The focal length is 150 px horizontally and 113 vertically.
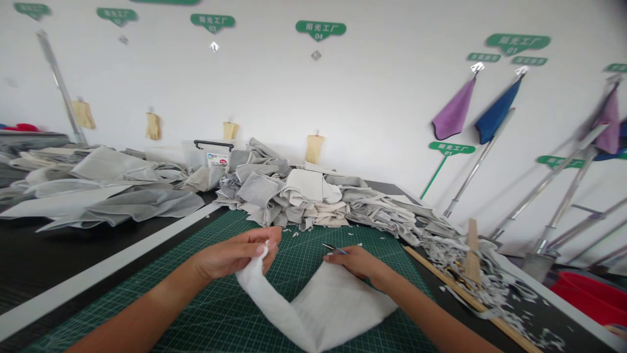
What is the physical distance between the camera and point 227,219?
20.39 inches

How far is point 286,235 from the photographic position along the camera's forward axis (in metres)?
0.470

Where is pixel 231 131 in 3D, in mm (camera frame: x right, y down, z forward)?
(-700, -519, 1335)

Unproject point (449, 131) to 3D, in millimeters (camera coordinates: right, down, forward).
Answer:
(977, -411, 1053)

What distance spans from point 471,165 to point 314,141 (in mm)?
1300

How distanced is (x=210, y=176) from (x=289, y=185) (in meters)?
0.428

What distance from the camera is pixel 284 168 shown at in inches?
28.65

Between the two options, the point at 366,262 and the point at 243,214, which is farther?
the point at 243,214

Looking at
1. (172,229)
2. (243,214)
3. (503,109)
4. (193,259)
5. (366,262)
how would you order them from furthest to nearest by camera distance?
(503,109)
(243,214)
(172,229)
(366,262)
(193,259)

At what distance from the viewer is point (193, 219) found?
0.498 m

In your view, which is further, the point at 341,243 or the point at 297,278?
the point at 341,243

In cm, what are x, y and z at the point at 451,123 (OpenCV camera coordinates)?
(97.6, -47.7, 103.9)

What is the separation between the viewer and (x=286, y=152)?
136.1 cm

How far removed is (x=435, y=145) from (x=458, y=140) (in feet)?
0.449

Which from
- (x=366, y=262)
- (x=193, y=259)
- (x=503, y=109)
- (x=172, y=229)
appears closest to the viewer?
(x=193, y=259)

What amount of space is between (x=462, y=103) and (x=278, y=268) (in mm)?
1525

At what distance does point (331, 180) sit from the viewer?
0.687 metres

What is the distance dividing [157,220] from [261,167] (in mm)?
404

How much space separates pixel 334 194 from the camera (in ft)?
1.995

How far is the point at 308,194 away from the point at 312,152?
778 mm

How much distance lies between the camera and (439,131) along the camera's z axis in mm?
1088

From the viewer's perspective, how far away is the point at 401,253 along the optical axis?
17.90 inches

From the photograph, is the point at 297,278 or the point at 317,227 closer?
the point at 297,278
